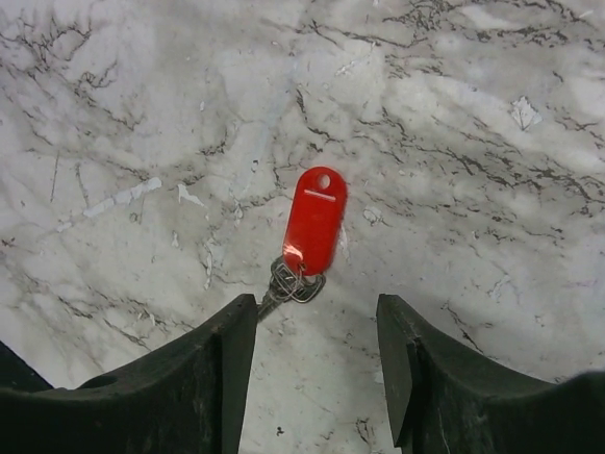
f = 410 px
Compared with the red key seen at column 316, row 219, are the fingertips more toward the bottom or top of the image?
Bottom.
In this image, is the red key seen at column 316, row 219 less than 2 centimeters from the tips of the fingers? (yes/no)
No.
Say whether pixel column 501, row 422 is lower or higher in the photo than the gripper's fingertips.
Lower.
